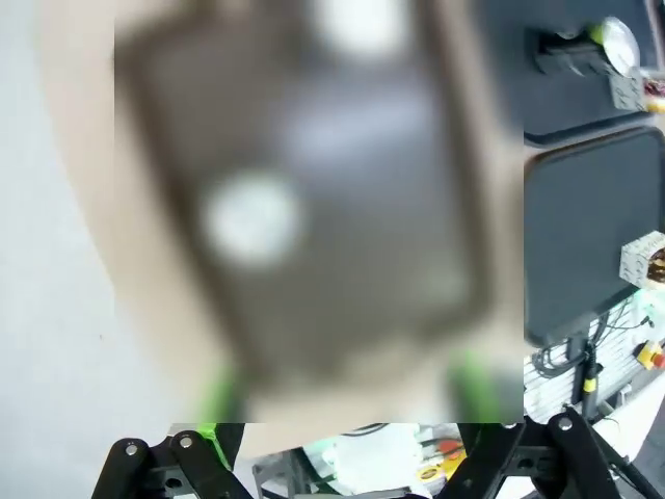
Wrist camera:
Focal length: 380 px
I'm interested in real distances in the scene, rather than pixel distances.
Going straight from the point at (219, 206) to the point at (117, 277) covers 5.0 inches.
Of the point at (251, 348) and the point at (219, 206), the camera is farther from the point at (251, 348).
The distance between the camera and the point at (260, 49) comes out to 11.2 inches.
